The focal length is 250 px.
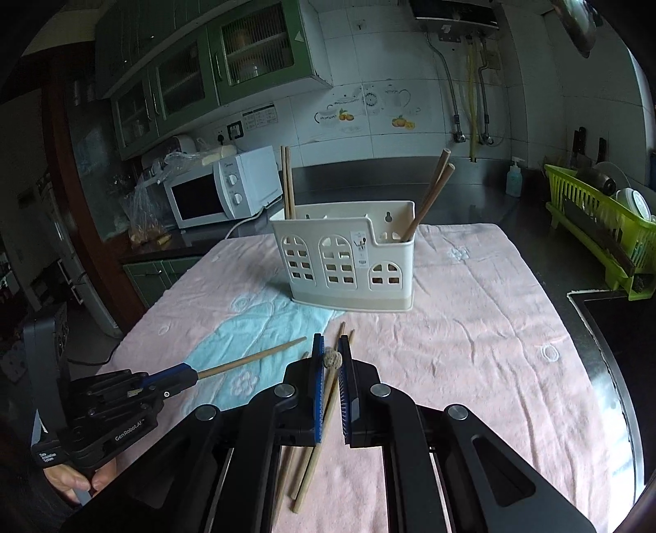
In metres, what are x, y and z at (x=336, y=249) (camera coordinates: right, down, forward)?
(0.012, -0.039, 0.324)

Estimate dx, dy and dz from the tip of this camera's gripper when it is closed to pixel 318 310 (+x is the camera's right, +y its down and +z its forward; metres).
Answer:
(-0.014, 0.011, 0.253)

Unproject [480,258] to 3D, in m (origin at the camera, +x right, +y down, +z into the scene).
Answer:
(0.298, -0.041, 0.426)

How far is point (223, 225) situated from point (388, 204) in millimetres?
783

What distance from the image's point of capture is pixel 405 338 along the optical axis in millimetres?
307

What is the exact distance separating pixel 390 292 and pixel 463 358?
5.28 inches

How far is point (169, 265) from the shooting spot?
2.970 ft

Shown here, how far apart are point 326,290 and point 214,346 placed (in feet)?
0.637

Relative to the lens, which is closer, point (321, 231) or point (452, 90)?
point (321, 231)

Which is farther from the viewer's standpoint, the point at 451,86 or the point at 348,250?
the point at 451,86

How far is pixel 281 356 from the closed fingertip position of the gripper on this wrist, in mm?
210

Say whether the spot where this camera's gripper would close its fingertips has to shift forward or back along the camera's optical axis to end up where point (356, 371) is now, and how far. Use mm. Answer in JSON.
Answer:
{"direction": "back", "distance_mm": 40}

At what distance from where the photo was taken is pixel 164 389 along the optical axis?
6.52 inches

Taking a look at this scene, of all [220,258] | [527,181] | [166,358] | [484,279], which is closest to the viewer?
[166,358]

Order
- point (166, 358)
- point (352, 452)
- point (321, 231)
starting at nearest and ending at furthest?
point (352, 452), point (321, 231), point (166, 358)

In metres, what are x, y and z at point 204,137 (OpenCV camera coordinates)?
(-0.656, -0.757, 1.079)

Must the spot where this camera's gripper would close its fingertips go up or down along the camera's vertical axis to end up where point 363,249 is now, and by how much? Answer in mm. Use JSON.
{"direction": "up", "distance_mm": 74}

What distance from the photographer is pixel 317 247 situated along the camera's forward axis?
0.333 metres

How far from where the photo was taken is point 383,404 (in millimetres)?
71

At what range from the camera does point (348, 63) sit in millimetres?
779

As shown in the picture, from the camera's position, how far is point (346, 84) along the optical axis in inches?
33.17

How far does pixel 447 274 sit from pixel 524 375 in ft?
0.749

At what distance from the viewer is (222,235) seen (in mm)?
836

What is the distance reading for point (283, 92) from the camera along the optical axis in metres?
0.790

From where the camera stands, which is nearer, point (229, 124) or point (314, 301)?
point (314, 301)

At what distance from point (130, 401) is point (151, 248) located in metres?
1.060

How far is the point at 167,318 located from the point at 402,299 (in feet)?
1.428
